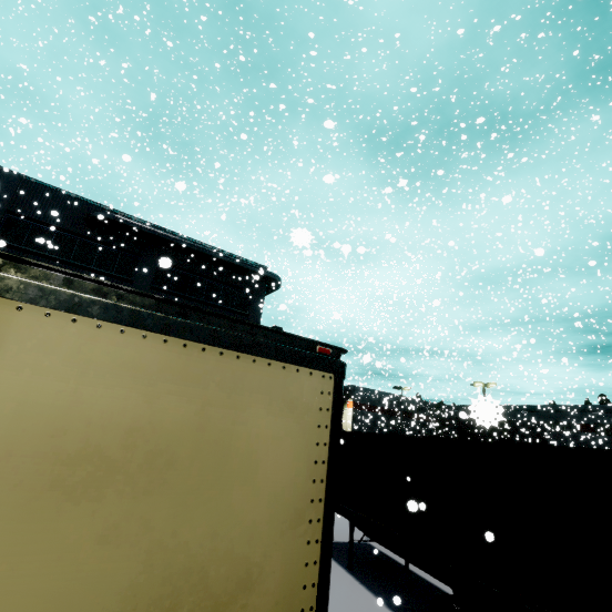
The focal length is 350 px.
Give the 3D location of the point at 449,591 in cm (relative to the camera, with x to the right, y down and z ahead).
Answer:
(372, 740, 949)

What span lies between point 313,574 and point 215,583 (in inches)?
26.5

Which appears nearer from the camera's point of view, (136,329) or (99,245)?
(136,329)

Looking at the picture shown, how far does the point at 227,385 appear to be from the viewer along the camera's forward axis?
231cm

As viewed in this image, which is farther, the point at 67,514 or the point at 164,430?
the point at 164,430

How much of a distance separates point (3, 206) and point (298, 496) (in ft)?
79.3

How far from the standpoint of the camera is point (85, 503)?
1776 mm

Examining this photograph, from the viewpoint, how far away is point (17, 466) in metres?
1.66

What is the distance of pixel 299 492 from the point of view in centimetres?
243

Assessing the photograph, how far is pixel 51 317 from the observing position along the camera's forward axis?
1851 millimetres

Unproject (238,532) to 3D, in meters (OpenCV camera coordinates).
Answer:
(-0.40, 1.34, 2.16)

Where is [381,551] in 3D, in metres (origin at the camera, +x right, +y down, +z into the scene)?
(2.54, 8.27, 12.27)

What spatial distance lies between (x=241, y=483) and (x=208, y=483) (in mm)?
207

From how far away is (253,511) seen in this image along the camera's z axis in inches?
87.8

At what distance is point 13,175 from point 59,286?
24200mm

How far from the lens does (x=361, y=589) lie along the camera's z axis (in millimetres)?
8965

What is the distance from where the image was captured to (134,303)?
2.13m

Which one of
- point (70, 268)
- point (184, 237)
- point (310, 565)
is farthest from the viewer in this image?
point (184, 237)

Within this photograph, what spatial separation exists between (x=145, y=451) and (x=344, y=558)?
11.7 m

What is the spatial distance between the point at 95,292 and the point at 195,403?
865mm

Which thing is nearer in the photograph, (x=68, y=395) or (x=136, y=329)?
(x=68, y=395)

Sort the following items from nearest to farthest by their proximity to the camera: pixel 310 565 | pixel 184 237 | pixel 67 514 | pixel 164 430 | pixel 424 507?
1. pixel 67 514
2. pixel 164 430
3. pixel 310 565
4. pixel 424 507
5. pixel 184 237

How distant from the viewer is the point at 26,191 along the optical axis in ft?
65.2
